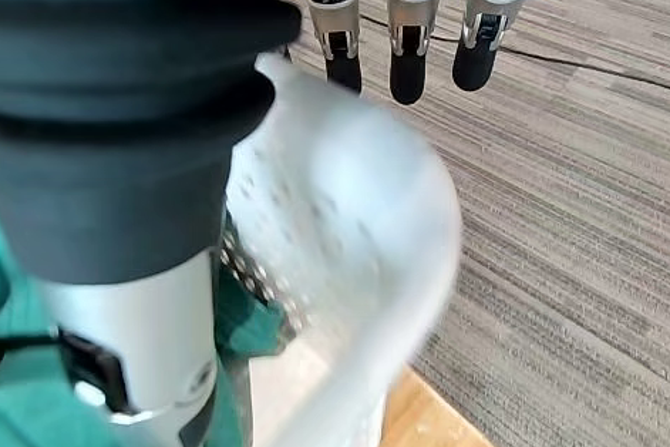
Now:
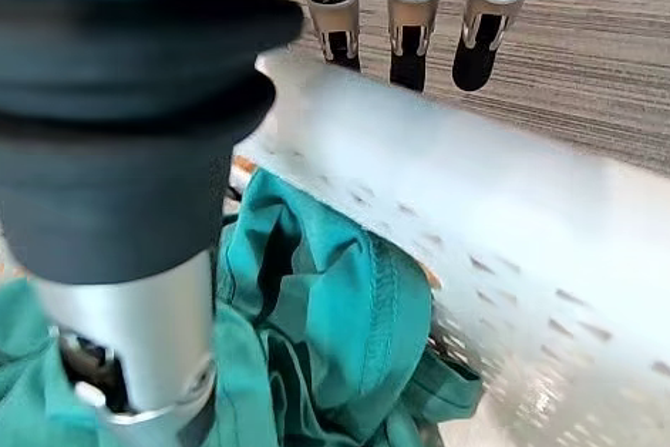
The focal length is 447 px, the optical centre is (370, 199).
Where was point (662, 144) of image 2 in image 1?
[586, 233]
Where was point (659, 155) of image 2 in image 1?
[580, 242]
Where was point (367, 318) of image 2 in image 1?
hidden
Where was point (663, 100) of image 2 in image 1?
[598, 193]
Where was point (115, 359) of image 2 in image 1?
on the gripper
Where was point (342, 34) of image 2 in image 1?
on the gripper
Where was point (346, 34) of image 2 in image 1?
on the gripper
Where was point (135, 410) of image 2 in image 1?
on the gripper
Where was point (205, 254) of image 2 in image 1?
on the gripper
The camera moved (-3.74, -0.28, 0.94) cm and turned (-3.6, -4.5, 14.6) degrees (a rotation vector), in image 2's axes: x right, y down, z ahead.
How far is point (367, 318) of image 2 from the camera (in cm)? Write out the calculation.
Same point in image 1: hidden, so can't triangulate
Depth by eye ≈ 13.8 cm
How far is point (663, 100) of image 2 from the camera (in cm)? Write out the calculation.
Same point in image 1: (598, 193)
Lens distortion: small
Without the rotation = (598, 193) rotated by (3.6, 4.5, -14.6) degrees = (632, 99)
Shift in x = 632 − 663 = -31 px
Pixels from centre = 632 − 370 = 262 px
Depth = (focal length × move right − pixels from centre × move ahead) ÷ shift = (447 × (-3.74) − 262 × 0.94) ÷ (-31) = (-1671.78 − 246.28) ÷ (-31) = -1918.06 ÷ (-31) = 61.9 cm
